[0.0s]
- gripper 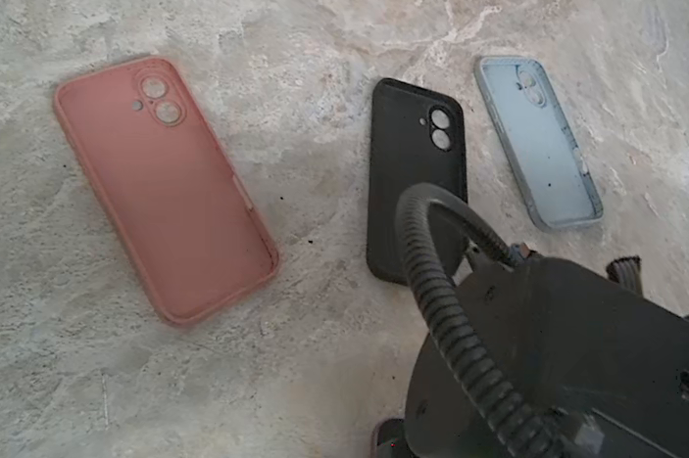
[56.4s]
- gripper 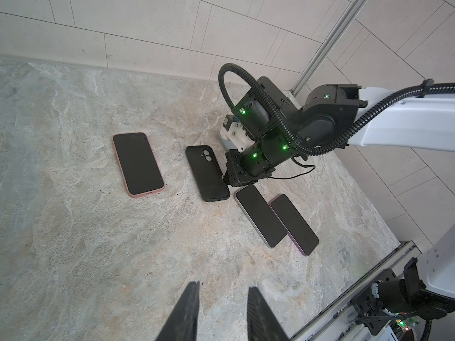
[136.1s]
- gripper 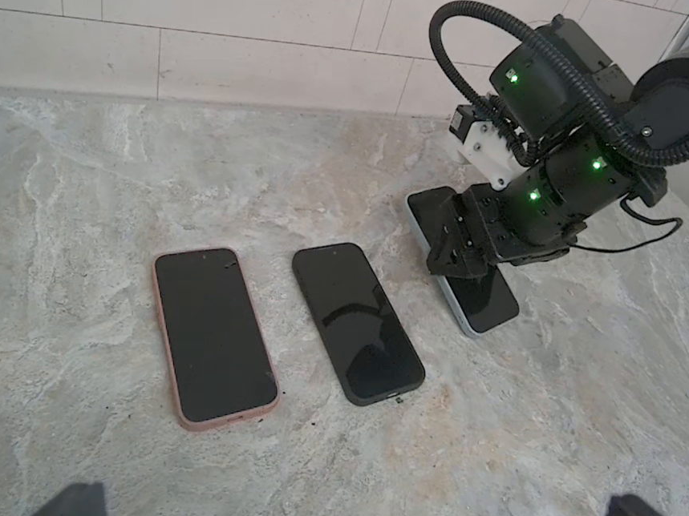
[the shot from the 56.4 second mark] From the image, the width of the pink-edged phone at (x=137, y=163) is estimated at 0.072 m.
